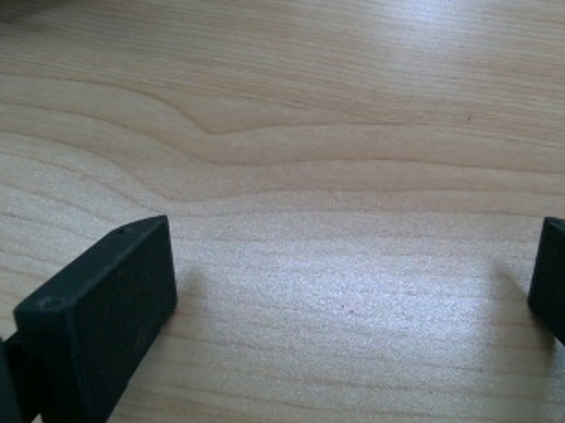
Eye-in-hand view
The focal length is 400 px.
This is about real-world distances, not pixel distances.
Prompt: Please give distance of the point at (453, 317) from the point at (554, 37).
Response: 14.6 cm

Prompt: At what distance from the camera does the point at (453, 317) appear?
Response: 12.2 cm

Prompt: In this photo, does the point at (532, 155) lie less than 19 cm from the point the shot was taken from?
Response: yes

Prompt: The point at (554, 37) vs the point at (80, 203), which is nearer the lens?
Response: the point at (80, 203)

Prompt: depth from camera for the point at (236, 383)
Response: 11.8 cm

